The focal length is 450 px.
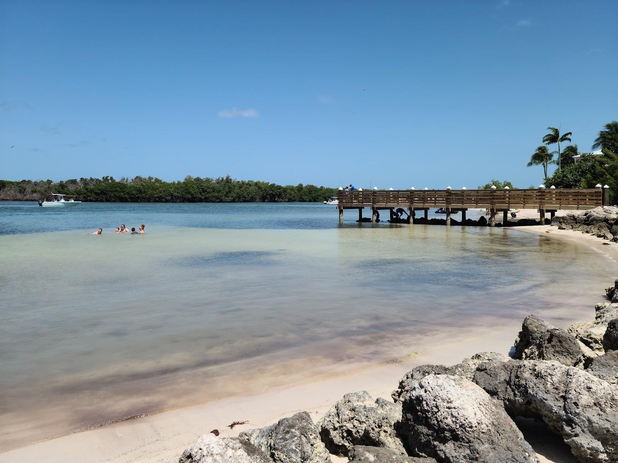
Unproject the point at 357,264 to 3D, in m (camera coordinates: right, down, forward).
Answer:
(1.68, 1.16, 15.71)

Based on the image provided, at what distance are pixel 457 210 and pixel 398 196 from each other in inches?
182

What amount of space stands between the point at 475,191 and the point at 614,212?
9603 mm

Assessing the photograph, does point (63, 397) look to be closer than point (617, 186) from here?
Yes

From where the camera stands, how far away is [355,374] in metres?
5.78

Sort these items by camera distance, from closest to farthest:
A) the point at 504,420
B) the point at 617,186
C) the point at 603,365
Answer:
the point at 504,420 < the point at 603,365 < the point at 617,186

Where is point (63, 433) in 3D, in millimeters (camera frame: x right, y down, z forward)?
(-2443, 2016, 4523)

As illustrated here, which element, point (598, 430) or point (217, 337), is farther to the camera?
point (217, 337)

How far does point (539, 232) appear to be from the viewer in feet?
88.2

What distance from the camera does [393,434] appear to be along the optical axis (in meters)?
3.61

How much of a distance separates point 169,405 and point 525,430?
363cm

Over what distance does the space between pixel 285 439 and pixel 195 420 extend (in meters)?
1.57

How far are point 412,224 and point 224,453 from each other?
3470 centimetres

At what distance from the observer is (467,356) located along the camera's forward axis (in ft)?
20.6

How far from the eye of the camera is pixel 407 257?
17.7 meters

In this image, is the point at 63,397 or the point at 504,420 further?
the point at 63,397

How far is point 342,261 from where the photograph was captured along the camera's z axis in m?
16.7

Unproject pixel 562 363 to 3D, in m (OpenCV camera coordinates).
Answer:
(2.66, 1.39, 4.77)

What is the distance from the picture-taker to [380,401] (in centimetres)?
397

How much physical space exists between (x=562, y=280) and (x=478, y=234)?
51.8 feet

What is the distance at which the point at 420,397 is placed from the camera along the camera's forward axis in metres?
3.34

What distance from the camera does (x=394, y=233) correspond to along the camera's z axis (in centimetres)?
2853

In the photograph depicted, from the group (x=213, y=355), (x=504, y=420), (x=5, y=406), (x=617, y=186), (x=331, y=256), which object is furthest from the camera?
(x=617, y=186)
